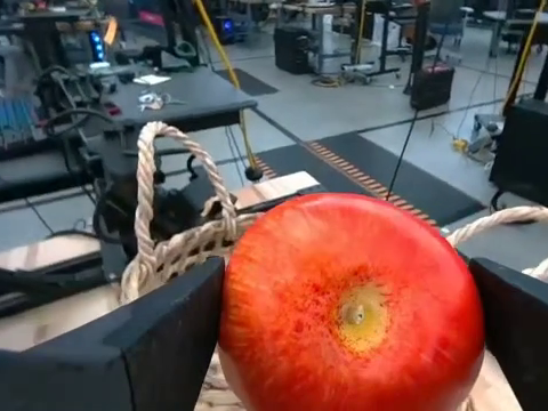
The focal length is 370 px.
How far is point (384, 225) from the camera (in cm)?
9.5
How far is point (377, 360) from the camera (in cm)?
8.3
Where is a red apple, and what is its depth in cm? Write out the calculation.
Location: (352, 332)
Edges: (224, 301), (480, 301)
Apparent size = 480 − 224 = 256 px
True size ≈ 6.4 cm
Depth = focal length × true size ÷ apparent size = 370 × 6.4 ÷ 256 = 9.2 cm
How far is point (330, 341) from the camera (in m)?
0.085
